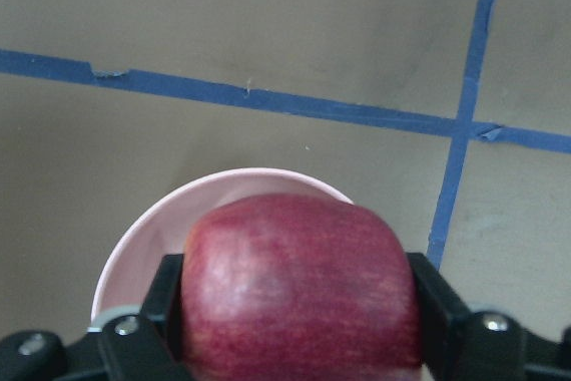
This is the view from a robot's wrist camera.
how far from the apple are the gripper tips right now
Around 41 mm

